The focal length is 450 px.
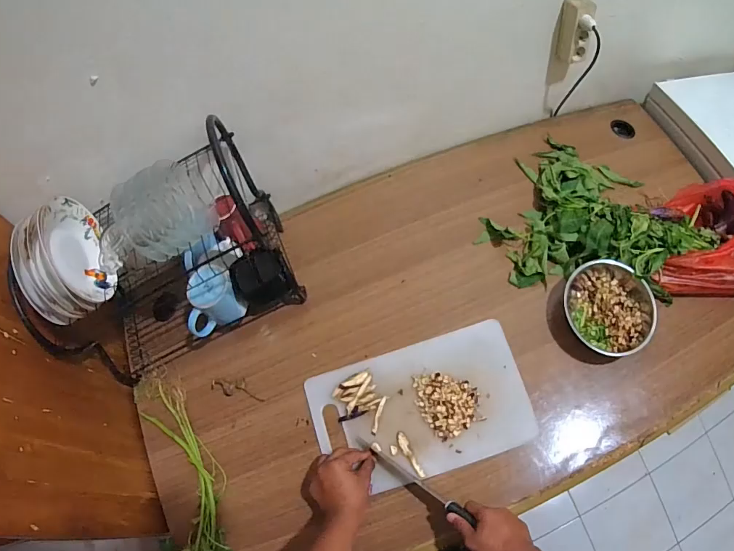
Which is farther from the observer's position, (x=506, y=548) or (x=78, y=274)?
(x=78, y=274)

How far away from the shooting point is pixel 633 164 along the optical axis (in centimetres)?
89.5

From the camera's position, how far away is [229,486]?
0.722 meters

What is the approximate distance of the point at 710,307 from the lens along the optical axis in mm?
705

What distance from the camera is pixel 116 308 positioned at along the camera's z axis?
899 millimetres

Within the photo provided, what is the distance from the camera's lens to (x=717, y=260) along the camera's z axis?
2.212ft

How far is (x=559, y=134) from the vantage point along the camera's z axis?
0.946 metres

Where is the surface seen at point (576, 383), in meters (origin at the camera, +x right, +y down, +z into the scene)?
(0.371, 0.183, 0.713)

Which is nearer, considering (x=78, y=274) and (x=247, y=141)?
(x=78, y=274)

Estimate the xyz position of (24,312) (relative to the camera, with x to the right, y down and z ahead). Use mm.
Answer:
(-562, 36, 571)

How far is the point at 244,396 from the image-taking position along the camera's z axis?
31.11 inches

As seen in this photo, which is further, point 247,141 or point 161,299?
point 161,299

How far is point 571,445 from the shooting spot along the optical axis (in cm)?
66.3

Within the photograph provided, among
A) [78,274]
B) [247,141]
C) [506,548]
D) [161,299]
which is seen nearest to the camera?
[506,548]

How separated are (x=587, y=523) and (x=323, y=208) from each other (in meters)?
1.250

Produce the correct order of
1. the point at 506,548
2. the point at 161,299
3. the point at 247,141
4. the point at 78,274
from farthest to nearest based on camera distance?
the point at 161,299 > the point at 247,141 > the point at 78,274 > the point at 506,548

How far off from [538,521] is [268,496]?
38.23 inches

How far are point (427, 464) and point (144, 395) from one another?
58.8 centimetres

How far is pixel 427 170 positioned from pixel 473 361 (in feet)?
1.418

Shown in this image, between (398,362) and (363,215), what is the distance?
31.9 centimetres

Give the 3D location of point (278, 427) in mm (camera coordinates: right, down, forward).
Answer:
(-162, 267, 755)

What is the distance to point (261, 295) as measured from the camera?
76.8 centimetres

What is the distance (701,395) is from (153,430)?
108.5cm
